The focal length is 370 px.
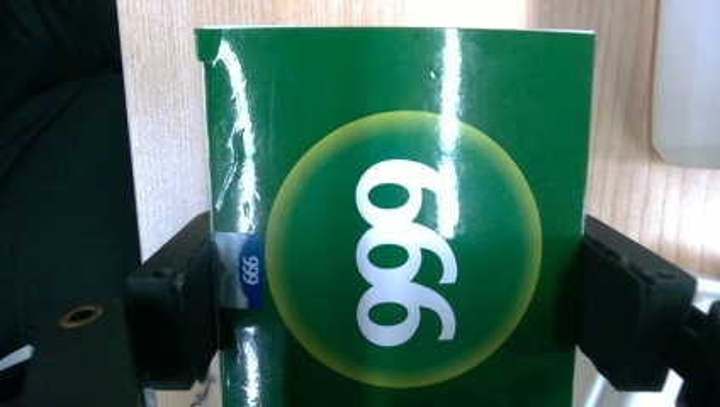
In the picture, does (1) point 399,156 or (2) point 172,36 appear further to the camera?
(2) point 172,36

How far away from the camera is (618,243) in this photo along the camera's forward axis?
74mm

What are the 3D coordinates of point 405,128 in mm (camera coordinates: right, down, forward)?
(9, -15, 71)

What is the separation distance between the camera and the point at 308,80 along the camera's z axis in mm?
70

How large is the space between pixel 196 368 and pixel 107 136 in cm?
25.4

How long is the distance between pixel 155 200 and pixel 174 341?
0.307 ft

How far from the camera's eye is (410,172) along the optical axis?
2.85 inches

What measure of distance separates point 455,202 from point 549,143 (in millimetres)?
22

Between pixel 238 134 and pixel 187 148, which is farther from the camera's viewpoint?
pixel 187 148

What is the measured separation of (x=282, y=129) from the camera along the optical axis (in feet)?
0.232

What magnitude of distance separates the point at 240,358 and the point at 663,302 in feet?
0.264

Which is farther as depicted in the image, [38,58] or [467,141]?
[38,58]

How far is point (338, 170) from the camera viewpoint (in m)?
0.072

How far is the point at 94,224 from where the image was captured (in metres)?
0.246

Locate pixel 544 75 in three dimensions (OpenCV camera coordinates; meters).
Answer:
(0.036, -0.025, 0.070)

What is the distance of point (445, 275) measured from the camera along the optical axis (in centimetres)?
7.5

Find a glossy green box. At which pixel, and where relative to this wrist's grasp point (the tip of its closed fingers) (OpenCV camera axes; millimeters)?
[399, 211], offset (-1, -7, -39)

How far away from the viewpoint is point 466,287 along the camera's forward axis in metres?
0.076
